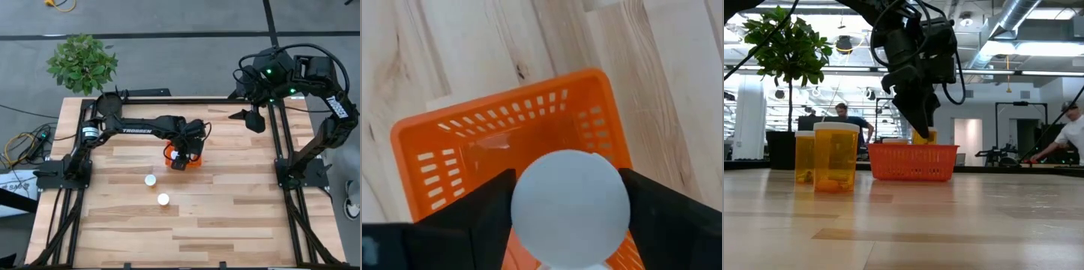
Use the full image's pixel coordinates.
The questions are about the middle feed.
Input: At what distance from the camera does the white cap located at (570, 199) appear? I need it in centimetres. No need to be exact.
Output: 8 centimetres.
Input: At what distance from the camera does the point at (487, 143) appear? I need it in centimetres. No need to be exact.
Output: 18 centimetres.
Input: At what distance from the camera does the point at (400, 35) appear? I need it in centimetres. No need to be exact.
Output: 18 centimetres.
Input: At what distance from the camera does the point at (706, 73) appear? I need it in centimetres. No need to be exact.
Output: 18 centimetres.
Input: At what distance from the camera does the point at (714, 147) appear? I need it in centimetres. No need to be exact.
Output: 18 centimetres.
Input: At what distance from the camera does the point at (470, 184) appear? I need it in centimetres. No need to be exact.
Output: 18 centimetres.
